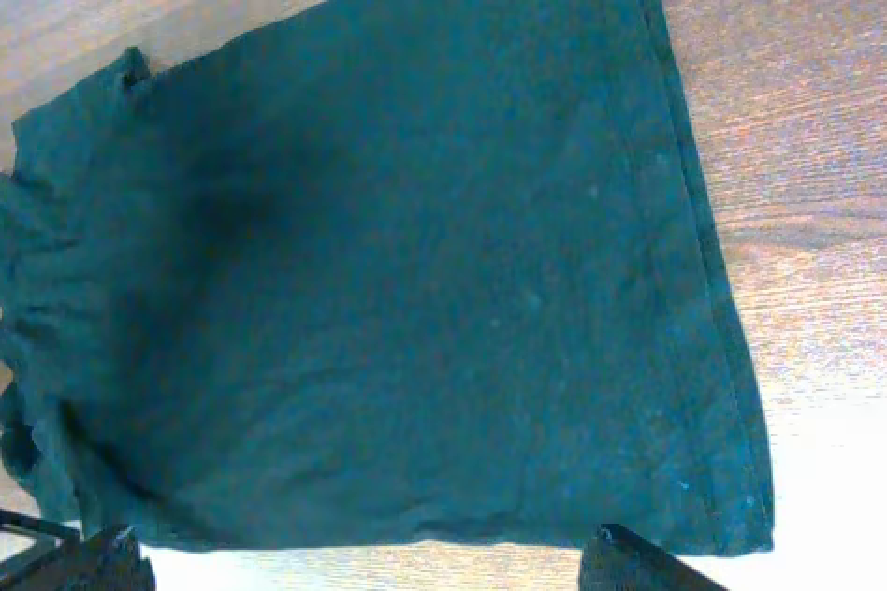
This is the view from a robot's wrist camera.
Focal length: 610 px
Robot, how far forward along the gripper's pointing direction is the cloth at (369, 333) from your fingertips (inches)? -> 11.3
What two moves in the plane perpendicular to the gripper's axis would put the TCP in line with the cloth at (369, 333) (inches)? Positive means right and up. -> (0.1, -3.6)
